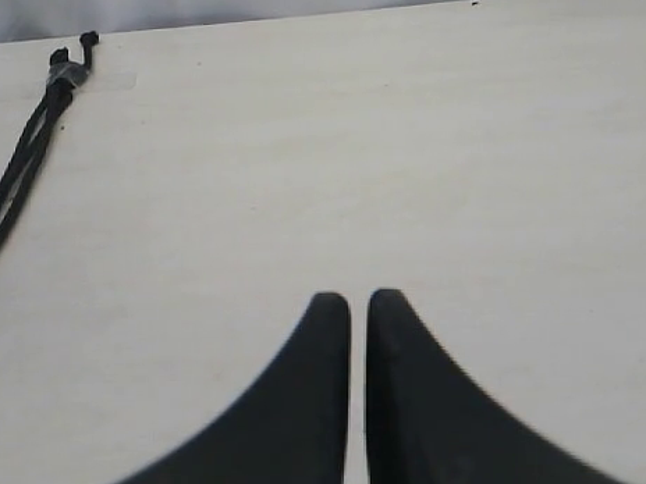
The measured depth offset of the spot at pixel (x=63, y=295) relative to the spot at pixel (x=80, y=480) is 0.087 metres.
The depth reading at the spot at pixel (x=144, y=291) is 0.396 metres.
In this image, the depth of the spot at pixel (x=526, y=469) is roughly 0.066 metres.
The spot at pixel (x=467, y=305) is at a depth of 0.368 metres.
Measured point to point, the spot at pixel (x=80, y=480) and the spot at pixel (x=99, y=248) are 0.156 metres apart.
